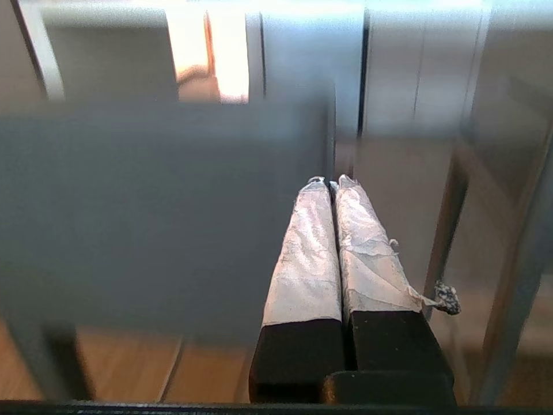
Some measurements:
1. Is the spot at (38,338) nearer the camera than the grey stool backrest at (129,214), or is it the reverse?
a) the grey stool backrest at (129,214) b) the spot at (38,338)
a
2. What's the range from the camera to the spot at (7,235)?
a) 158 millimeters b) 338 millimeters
b
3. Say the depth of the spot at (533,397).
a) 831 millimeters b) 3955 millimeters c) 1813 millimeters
a
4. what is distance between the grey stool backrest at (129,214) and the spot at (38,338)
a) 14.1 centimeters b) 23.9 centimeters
b
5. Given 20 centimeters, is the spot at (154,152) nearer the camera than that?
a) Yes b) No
b
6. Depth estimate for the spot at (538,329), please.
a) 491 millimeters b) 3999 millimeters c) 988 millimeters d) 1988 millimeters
c
